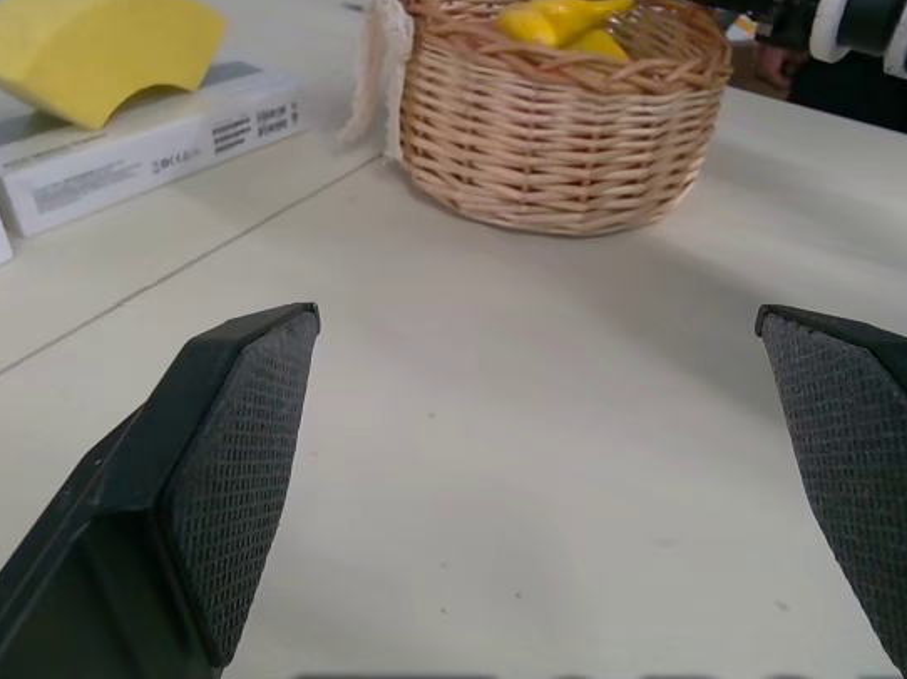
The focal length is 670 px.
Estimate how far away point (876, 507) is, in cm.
7.4
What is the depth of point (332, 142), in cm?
44.4
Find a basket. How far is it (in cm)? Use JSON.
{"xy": [556, 109], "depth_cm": 32.7}
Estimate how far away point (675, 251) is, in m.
0.376
